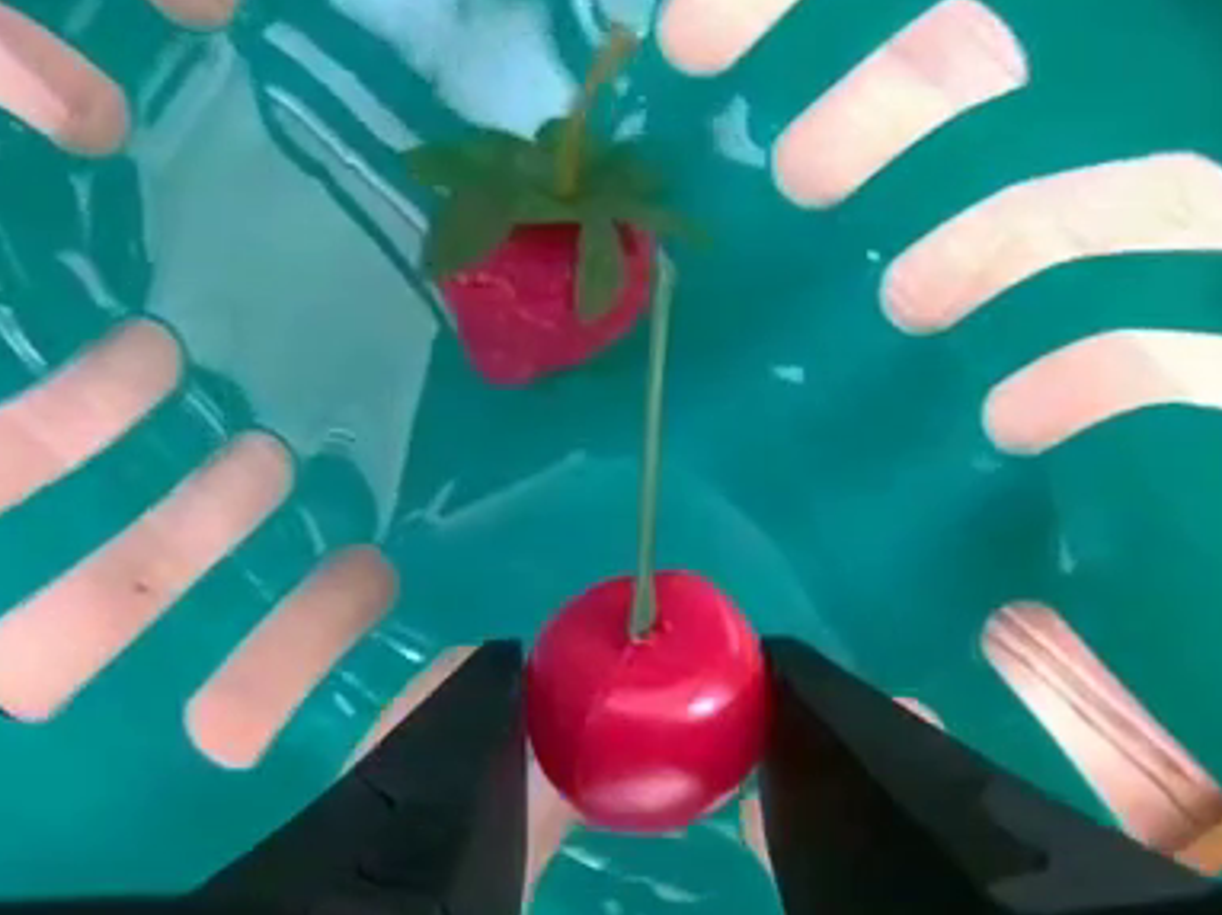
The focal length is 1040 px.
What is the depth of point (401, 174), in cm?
16.3
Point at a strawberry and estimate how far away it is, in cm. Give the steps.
Location: (542, 283)
Opposite edges: (438, 282), (652, 172)
Span in the image = √((652 − 438)² + (282 − 172)²) = 241 px
Physical span ≈ 3.3 cm
Distance from the camera = focal length × physical span ÷ span in the image = 1040 × 3.3 ÷ 241 = 14.2 cm
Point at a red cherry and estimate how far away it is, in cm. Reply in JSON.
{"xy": [644, 695], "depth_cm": 9.2}
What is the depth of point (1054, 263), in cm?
15.8
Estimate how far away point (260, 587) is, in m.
0.18
